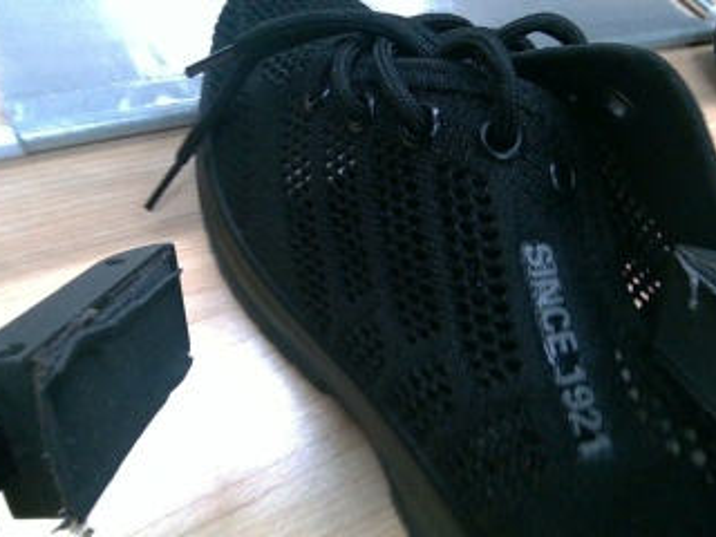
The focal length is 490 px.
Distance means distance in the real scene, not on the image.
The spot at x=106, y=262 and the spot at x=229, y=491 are 8.3 centimetres apart.
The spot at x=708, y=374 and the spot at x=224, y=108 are 14.4 centimetres apart.
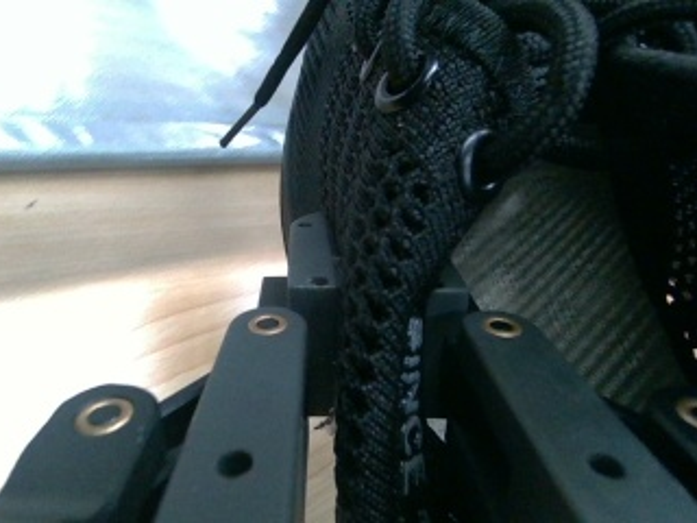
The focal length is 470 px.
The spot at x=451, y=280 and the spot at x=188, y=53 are 25.7 centimetres apart.
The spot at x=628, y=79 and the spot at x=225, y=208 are 17.8 centimetres apart.
